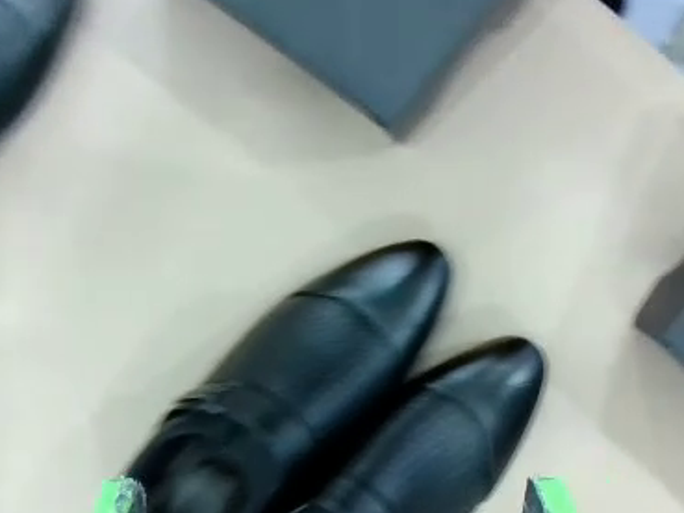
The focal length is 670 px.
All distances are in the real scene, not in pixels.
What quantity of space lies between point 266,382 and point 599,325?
22.0cm

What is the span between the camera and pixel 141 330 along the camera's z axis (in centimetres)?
41.5

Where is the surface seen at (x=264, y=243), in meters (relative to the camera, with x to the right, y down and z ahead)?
(-0.049, -0.009, 0.425)

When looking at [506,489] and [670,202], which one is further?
[670,202]

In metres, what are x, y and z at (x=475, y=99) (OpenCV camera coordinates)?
(0.091, -0.108, 0.444)

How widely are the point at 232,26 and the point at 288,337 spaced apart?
9.18 inches

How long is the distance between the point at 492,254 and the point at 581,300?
6.6 centimetres

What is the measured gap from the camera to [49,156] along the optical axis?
438 millimetres

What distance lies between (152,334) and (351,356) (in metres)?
0.139

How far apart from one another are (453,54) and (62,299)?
0.292m

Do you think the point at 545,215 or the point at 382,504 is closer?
the point at 382,504

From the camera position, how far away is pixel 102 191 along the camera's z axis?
433 mm

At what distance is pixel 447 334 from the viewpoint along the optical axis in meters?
0.413

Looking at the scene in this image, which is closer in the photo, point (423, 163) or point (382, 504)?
point (382, 504)

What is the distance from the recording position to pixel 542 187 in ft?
1.417

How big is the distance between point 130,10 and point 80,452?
1.043 ft

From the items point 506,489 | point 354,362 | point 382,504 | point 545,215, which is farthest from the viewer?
point 545,215

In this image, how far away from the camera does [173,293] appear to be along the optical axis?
0.419 metres

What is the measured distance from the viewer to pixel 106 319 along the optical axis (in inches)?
16.39

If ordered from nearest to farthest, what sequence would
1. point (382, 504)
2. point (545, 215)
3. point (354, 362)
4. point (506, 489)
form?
point (382, 504) < point (354, 362) < point (506, 489) < point (545, 215)

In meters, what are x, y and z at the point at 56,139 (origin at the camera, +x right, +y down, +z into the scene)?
(-0.200, -0.086, 0.441)

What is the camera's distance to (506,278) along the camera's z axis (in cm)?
42.0

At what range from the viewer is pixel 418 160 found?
43.5 centimetres
